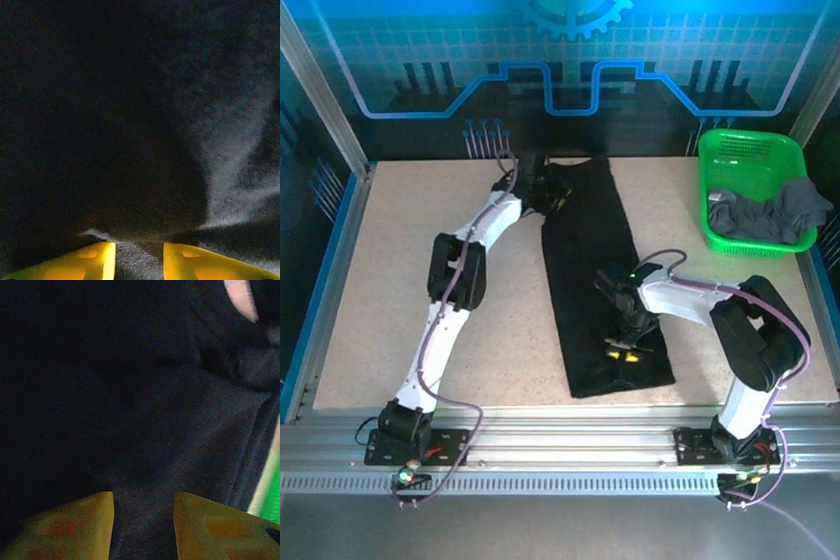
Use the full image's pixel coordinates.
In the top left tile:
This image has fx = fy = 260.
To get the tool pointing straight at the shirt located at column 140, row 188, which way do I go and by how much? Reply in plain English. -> About 0.0 cm to the right and 3.0 cm up.
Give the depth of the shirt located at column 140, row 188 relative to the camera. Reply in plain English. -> The camera is 7.7 cm from the shirt located at column 140, row 188.
